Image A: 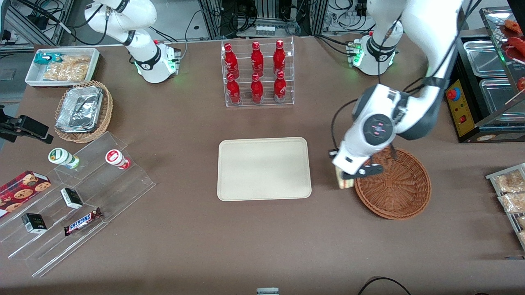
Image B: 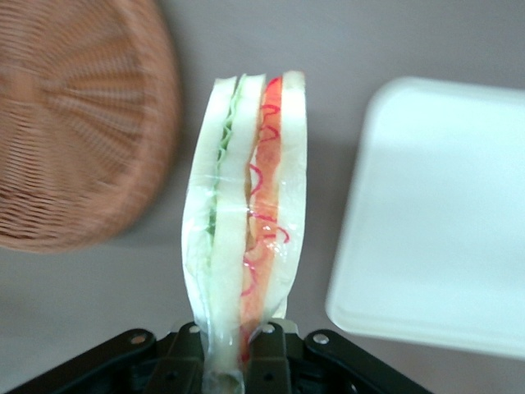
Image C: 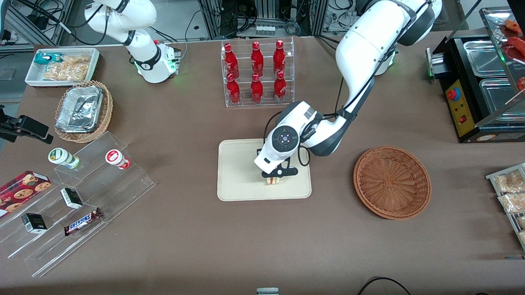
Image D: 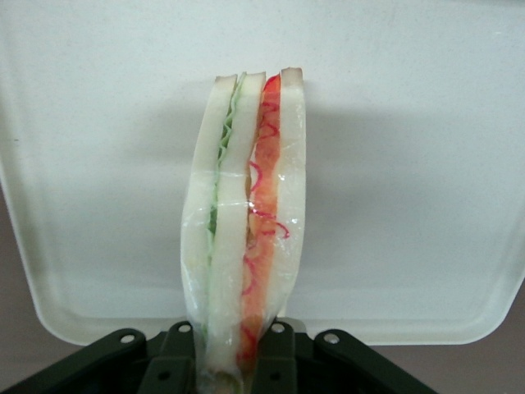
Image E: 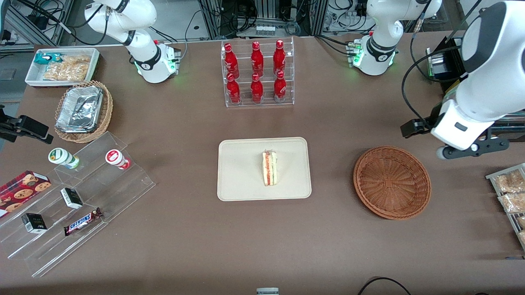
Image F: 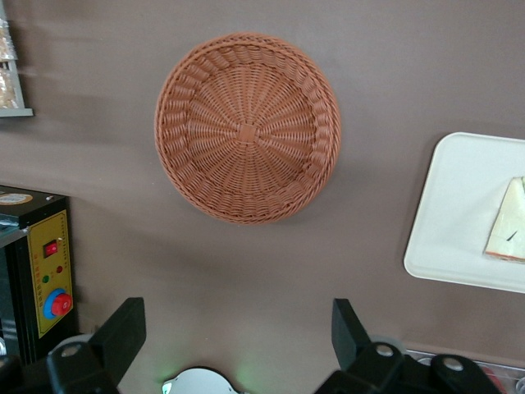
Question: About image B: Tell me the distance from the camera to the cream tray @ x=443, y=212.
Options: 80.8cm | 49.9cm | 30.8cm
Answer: 30.8cm

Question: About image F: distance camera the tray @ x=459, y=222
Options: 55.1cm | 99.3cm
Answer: 55.1cm

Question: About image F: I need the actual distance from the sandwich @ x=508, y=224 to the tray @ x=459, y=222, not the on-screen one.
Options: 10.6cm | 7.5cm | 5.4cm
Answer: 7.5cm

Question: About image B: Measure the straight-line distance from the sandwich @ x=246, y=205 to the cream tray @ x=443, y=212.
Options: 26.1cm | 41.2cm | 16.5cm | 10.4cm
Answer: 26.1cm

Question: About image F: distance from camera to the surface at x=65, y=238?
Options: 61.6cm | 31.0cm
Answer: 61.6cm

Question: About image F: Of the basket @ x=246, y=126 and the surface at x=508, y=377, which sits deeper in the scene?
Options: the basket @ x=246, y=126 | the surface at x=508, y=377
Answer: the surface at x=508, y=377

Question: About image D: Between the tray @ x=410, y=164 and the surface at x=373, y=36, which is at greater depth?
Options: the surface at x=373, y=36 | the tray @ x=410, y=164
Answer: the tray @ x=410, y=164

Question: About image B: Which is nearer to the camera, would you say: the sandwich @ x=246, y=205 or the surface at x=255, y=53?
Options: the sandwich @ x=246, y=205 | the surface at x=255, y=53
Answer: the sandwich @ x=246, y=205

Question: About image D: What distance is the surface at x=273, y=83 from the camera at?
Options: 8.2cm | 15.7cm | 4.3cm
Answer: 15.7cm

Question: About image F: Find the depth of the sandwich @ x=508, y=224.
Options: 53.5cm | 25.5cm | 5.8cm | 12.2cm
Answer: 53.5cm

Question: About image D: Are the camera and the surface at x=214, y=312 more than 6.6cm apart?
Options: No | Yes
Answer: Yes

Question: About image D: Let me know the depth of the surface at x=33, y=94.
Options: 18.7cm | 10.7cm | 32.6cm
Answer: 18.7cm

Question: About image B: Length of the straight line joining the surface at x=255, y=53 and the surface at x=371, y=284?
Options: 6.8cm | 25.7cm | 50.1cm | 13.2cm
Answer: 25.7cm

